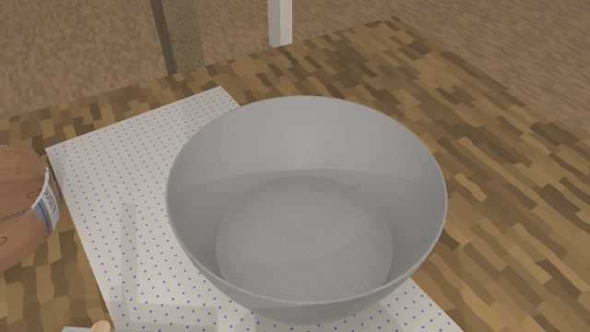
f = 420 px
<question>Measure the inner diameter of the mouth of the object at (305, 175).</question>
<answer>around 21 centimetres</answer>
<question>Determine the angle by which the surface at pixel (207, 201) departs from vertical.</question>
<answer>around 20°</answer>
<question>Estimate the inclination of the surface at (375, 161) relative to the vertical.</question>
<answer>around 19°</answer>
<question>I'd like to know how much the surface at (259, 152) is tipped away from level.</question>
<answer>around 71°</answer>
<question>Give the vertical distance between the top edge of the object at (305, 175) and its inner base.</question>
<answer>around 8 centimetres</answer>
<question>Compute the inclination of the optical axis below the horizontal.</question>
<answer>around 45°</answer>
